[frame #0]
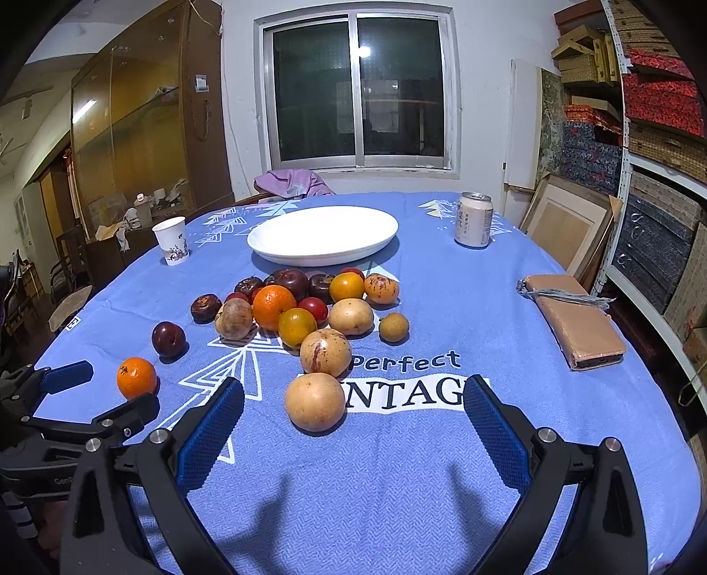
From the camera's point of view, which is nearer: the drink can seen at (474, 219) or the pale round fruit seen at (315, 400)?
the pale round fruit
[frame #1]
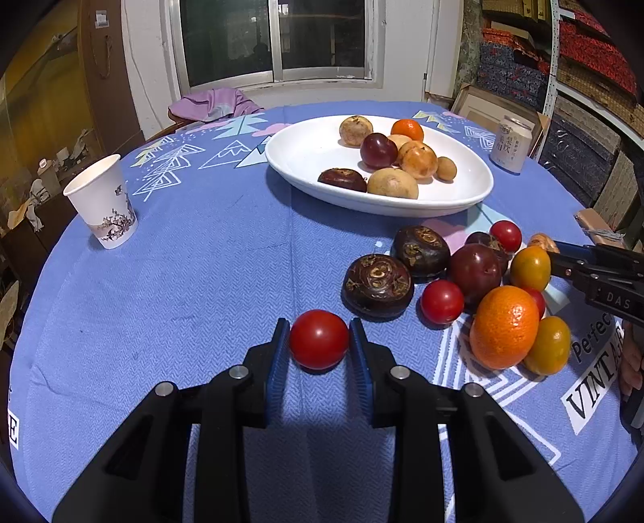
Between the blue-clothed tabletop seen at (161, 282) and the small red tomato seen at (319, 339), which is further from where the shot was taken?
the blue-clothed tabletop
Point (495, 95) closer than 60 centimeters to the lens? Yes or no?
no
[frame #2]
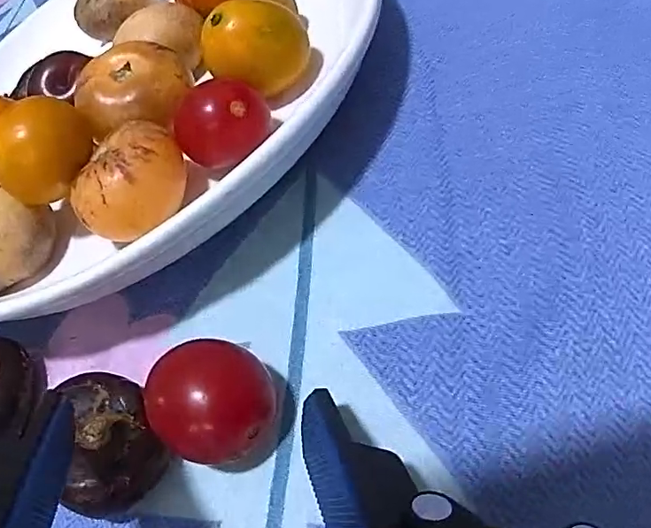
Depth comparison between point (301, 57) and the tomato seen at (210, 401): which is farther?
point (301, 57)
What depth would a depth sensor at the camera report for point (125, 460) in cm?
about 12.4 centimeters
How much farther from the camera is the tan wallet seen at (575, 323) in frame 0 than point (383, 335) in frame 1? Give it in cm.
9.1 centimeters
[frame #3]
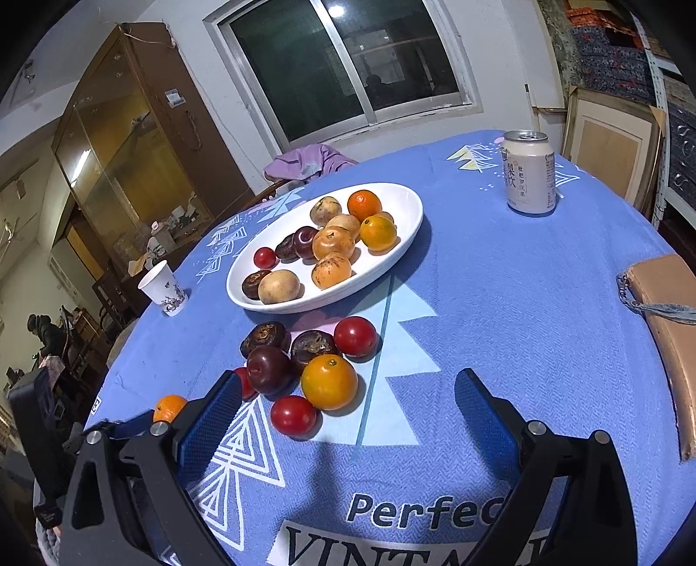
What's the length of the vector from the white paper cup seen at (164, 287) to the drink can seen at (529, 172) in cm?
about 54.1 centimeters
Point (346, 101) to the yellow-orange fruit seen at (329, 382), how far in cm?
about 151.8 centimeters
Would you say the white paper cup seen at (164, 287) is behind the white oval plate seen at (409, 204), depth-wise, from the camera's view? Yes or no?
yes
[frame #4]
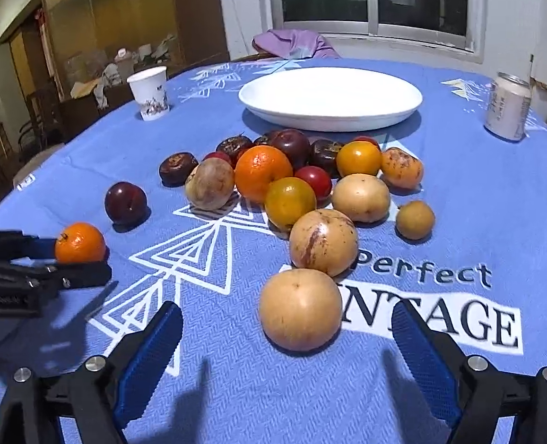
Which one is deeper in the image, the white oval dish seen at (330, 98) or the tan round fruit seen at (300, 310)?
the white oval dish
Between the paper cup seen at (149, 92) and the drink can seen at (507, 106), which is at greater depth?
the paper cup
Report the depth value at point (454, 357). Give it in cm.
about 6.7 centimeters
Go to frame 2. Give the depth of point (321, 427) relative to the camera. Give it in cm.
about 10.7 centimeters
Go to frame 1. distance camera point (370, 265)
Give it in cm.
about 14.6 centimeters
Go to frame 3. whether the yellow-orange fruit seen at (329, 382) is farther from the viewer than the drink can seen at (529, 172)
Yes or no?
no
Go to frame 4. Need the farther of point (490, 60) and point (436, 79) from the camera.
point (490, 60)
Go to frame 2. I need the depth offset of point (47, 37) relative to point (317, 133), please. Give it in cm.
about 12.2 centimeters
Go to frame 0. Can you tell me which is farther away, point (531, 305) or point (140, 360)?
point (531, 305)
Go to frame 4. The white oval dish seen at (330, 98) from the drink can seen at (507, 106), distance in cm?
about 26.6 centimeters
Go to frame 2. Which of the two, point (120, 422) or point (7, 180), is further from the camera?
point (7, 180)
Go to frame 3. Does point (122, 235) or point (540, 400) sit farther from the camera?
point (122, 235)
